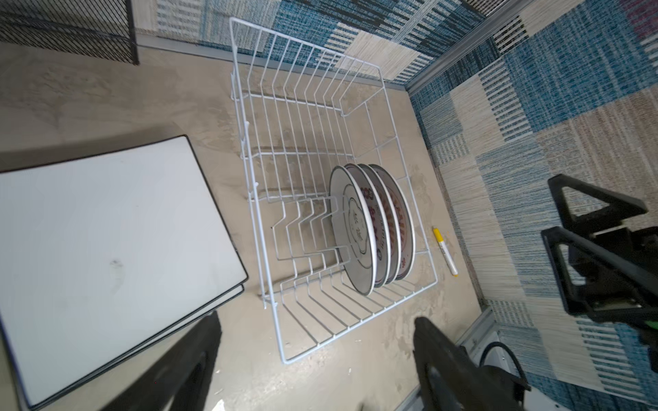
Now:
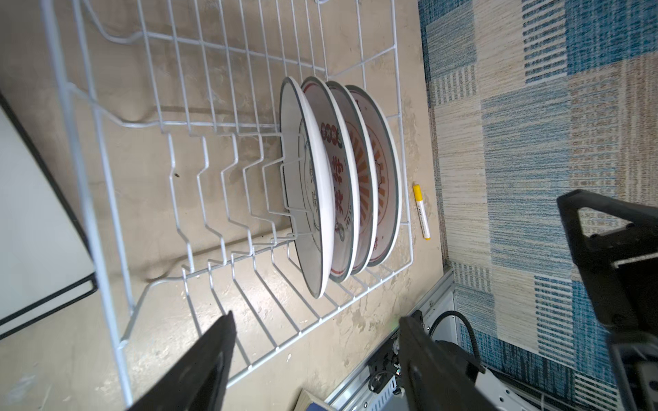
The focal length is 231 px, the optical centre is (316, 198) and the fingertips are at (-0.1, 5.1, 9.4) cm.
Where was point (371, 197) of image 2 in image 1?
[395, 229]
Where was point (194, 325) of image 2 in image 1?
[295, 322]
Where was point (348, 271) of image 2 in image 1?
[384, 280]
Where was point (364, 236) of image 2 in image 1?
[394, 256]
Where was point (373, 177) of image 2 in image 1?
[395, 216]
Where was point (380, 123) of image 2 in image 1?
[393, 183]
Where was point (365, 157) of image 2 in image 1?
[387, 204]
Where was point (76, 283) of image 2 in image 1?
[236, 285]
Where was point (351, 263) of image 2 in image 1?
[387, 275]
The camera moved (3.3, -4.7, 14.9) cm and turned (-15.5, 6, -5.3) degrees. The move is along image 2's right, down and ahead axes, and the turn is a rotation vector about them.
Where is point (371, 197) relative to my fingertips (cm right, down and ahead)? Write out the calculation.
In image 1: (395, 229)
Lens distortion: small, but non-square pixels can throw off triangulation
Depth by eye ≈ 17.9 cm
Right of the camera = (x - centre x) * depth / focal length = (371 - 316) * 17.9 / 231 = 4.3 cm
Down from the camera = (y - centre y) * depth / focal length = (197 - 198) * 17.9 / 231 = -0.1 cm
From the fingertips = (right, down, depth) - fingertips = (4.3, -0.1, 17.9) - (-0.1, 5.1, 9.4) = (4.4, -5.2, 8.5) cm
Between the fingers? no
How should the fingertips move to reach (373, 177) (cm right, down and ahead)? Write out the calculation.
In image 1: (395, 216)
Lens distortion: small, but non-square pixels can throw off triangulation
Depth by eye ≈ 17.6 cm
Right of the camera = (x - centre x) * depth / focal length = (373 - 316) * 17.6 / 231 = 4.3 cm
Down from the camera = (y - centre y) * depth / focal length = (177 - 198) * 17.6 / 231 = -1.6 cm
From the fingertips = (right, down, depth) - fingertips = (4.3, -1.6, 17.6) - (-0.1, 5.1, 9.4) = (4.4, -6.7, 8.2) cm
Between the fingers? no
